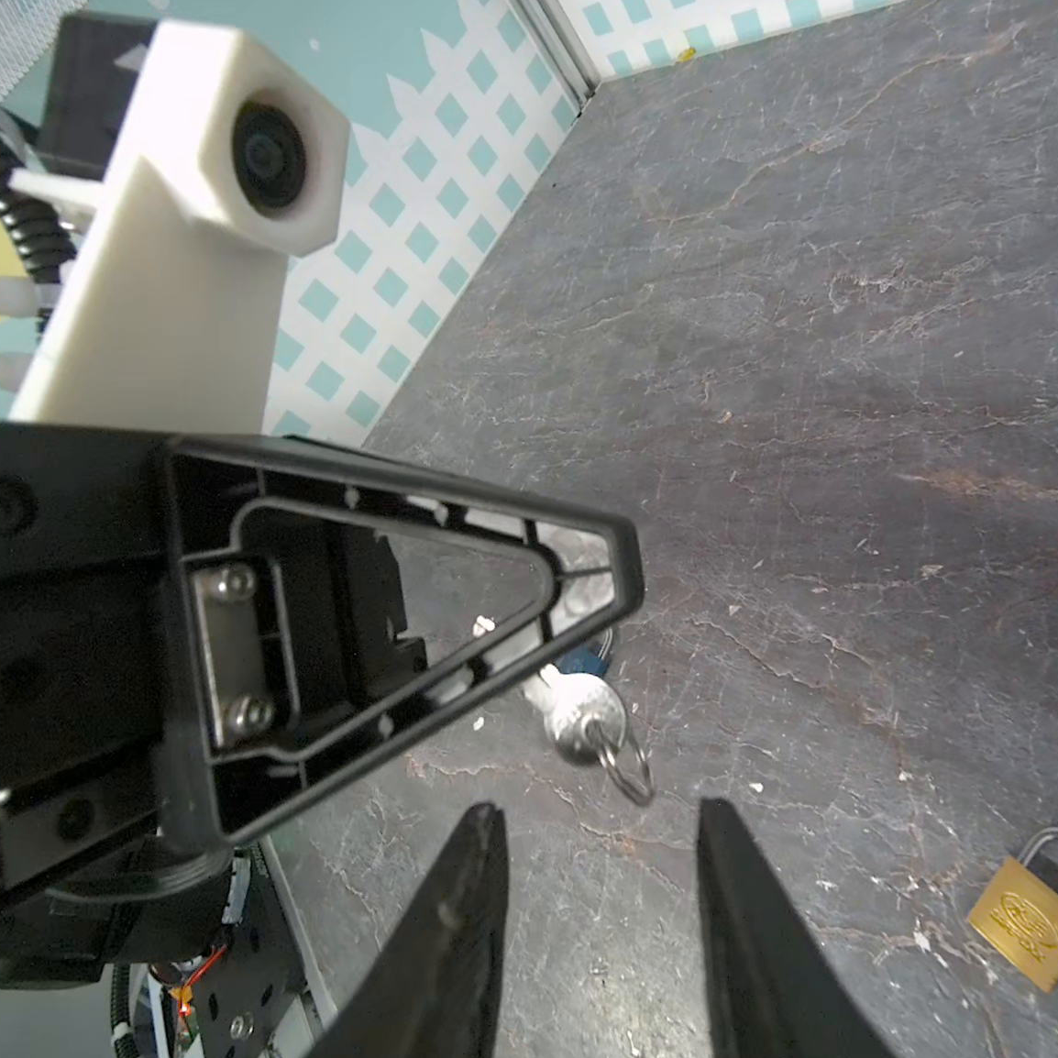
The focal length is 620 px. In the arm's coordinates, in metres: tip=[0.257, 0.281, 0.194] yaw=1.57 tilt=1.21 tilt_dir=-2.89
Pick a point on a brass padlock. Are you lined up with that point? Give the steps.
Brass padlock: at (1023, 918)
Spot straight below the gripper: (885, 933)
Gap right in the image ≈ 0.044 m
Gap up in the image ≈ 0.001 m
Image right, in the arm's axes = (cos(yaw), sin(yaw)) = (cos(1.57), sin(1.57)) = (0.001, 1.000)
Image up, in the arm's axes = (-sin(yaw), cos(yaw)) = (-1.000, 0.001)
Move = gap right × image right + gap up × image up = 0.044 × (0.001, 1.000) + 0.001 × (-1.000, 0.001) = (-0.001, 0.044) m
Goal = tip + move = (0.257, 0.281) + (-0.001, 0.044) = (0.256, 0.325) m
Distance to move = √((-0.001)² + 0.044²) = 0.044 m
Lined up (within 0.02 m)? 0.044 ≥ 0.02, so no
